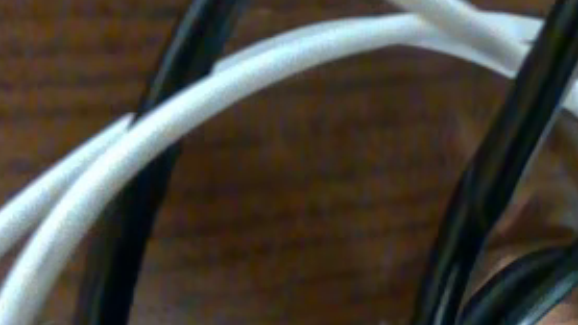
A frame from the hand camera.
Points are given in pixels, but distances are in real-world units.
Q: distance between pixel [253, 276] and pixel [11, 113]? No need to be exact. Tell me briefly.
The distance from pixel [253, 276] to pixel [11, 113] is 3 centimeters.
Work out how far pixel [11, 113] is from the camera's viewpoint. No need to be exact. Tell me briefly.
The camera sees pixel [11, 113] at a depth of 8 centimeters.
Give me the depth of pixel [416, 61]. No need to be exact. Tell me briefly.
The z-distance from the camera to pixel [416, 61] is 9 centimeters.
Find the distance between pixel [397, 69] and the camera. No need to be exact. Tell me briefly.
Looking through the camera, pixel [397, 69] is about 9 centimeters away.
